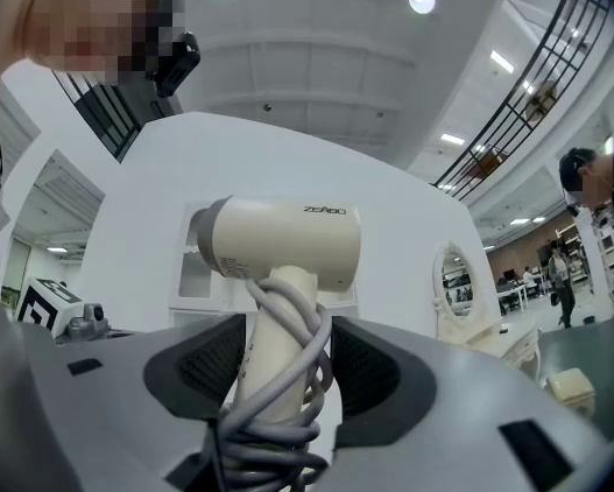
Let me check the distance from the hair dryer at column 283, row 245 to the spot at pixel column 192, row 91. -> Approximately 512.7 cm.
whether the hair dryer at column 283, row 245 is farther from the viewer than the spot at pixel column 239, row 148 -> no
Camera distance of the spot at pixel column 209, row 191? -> I'd estimate 122.6 cm.
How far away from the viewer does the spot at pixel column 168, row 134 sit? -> Somewhere near 144.9 cm.
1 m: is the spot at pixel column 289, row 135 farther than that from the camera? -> yes
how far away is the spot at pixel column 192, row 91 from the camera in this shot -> Approximately 271.1 cm.
